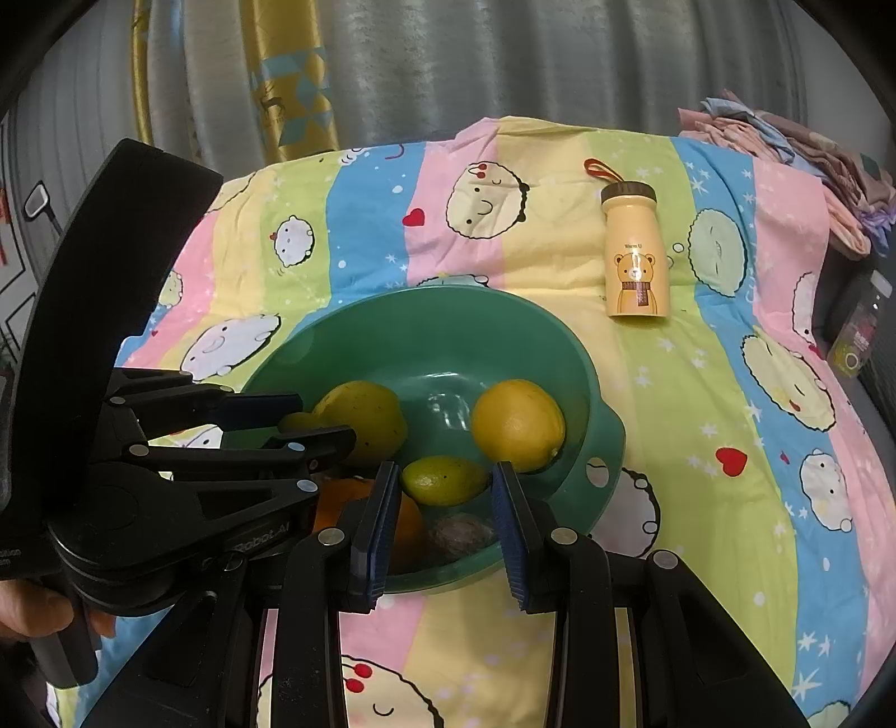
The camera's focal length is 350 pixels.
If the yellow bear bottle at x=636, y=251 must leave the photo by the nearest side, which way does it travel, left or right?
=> right
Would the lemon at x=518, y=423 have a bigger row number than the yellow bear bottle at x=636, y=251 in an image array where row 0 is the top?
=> yes
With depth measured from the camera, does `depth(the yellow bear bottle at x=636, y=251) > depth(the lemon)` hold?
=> yes
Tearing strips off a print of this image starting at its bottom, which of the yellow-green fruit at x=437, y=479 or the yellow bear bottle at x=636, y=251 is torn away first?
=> the yellow-green fruit
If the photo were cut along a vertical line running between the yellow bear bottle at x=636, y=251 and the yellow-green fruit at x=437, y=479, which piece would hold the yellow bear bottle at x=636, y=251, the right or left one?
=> right
